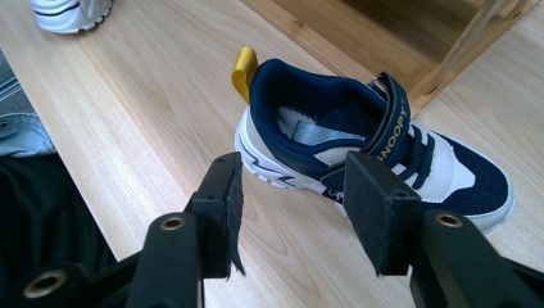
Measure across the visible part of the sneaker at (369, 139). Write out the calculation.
Real size ≈ 19.0 cm
Endpoints: (243, 115), (492, 163)
Size in the image = sqrt((492 - 243)^2 + (163 - 115)^2) = 254 px
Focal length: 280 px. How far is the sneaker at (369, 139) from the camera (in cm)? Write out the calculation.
Depth = focal length * real size / size in the image = 280 * 19.0 / 254 = 20.9 cm
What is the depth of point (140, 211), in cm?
26.2
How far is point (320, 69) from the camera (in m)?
0.301
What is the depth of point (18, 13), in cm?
39.2
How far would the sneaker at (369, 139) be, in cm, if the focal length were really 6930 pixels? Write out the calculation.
Depth = focal length * real size / size in the image = 6930 * 19.0 / 254 = 518.4 cm
